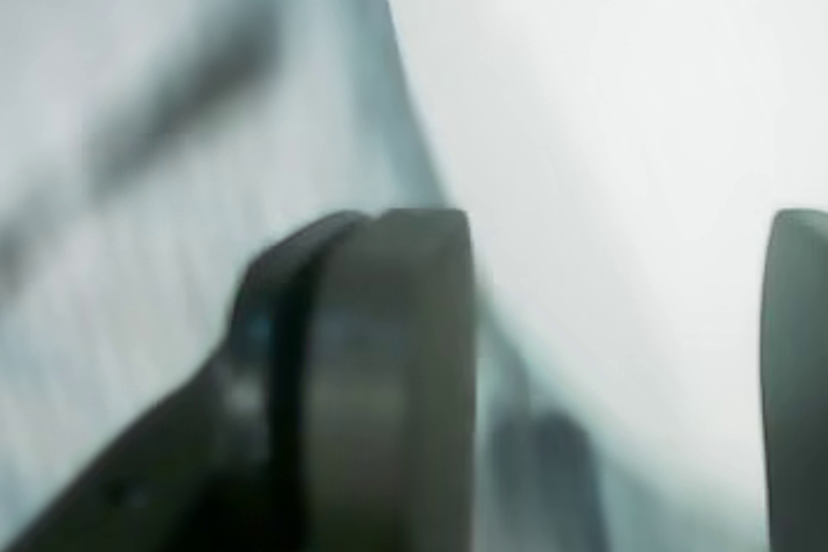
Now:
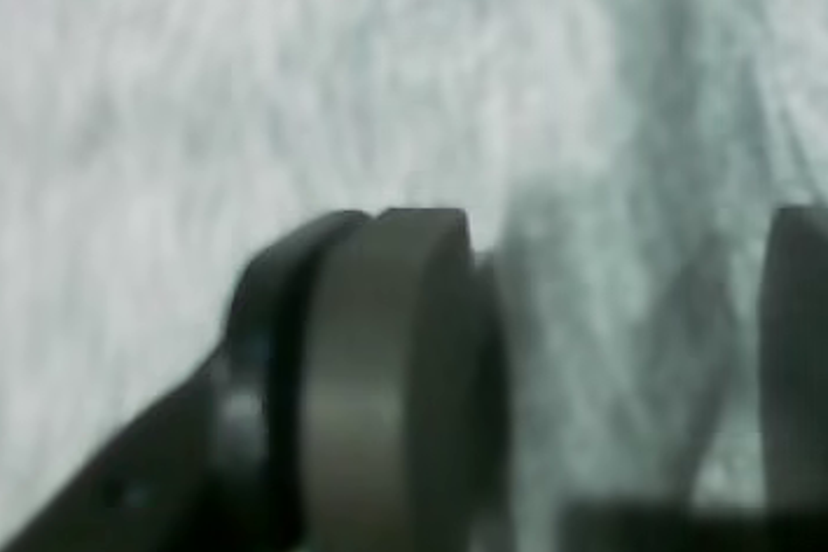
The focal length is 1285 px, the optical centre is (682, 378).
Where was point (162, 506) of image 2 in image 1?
on the gripper
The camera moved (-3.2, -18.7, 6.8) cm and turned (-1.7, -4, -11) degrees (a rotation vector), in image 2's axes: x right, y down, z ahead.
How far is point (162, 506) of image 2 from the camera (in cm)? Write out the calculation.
Match in image 1: it moves with the camera, so can't triangulate
Estimated depth ≈ 7.9 cm
